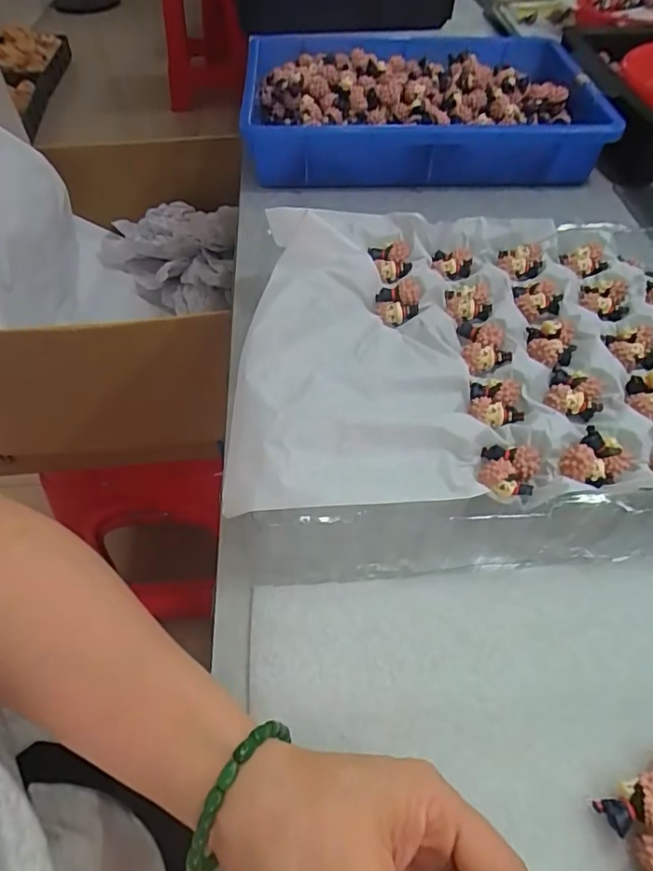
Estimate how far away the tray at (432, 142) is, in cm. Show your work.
Edges: (239, 118), (625, 121)
Real size ~ 42.8 cm
Size in pixels = sqrt((625 - 239)**2 + (121 - 118)**2) = 386 px
Focal length ~ 530 px
Distance from the camera = focal length * real size / size in pixels = 530 * 42.8 / 386 = 58.8 cm
